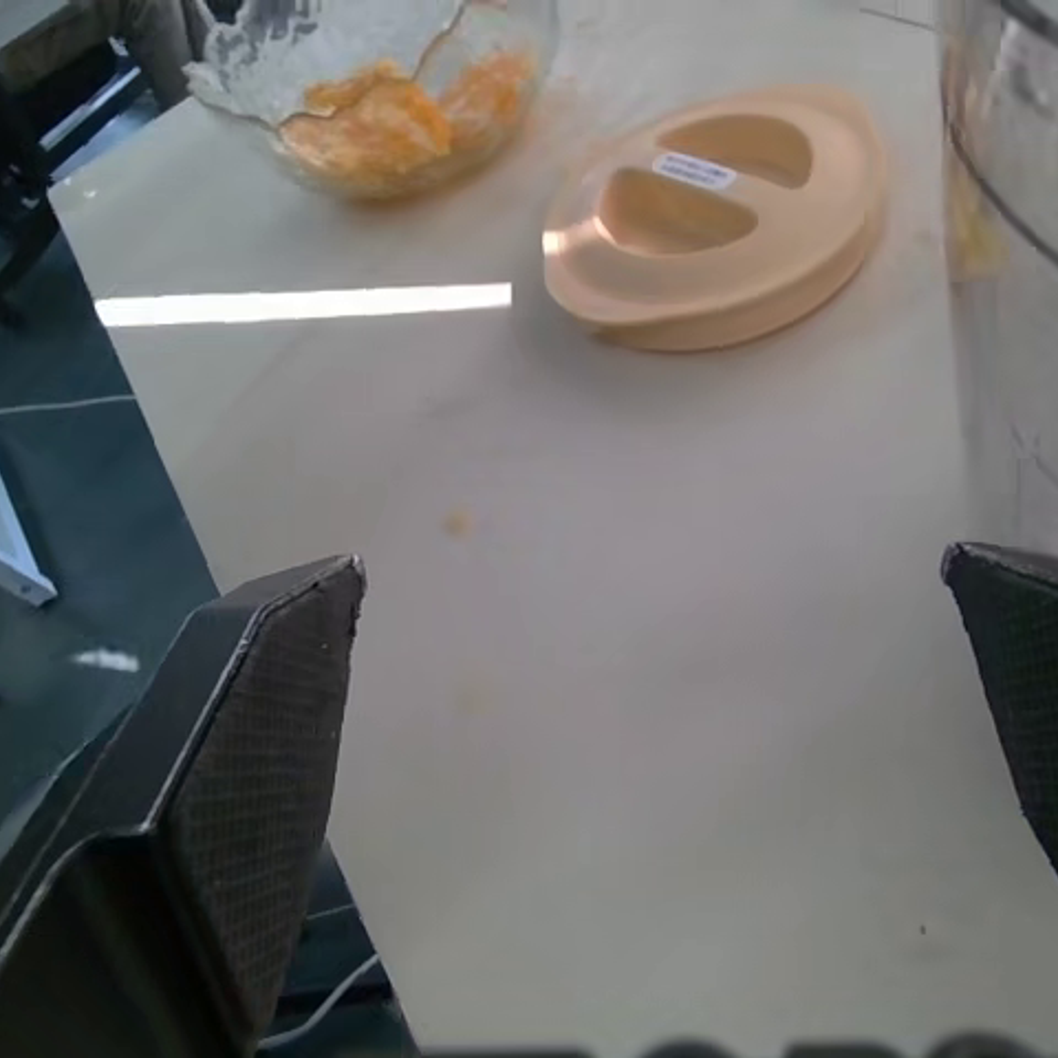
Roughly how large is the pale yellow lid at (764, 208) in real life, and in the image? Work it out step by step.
Actual size: about 12.5 cm
Endpoints: (548, 281), (885, 168)
Size in the image = sqrt((885 - 548)^2 + (281 - 168)^2) = 355 px
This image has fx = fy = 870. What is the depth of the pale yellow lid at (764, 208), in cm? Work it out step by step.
Depth = focal length * actual size / size in the image = 870 * 12.5 / 355 = 30.6 cm
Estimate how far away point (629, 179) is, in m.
0.340
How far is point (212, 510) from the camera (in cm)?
34.2
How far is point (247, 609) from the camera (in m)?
0.078
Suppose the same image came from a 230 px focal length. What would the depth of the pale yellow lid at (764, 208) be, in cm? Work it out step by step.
Depth = focal length * actual size / size in the image = 230 * 12.5 / 355 = 8.1 cm
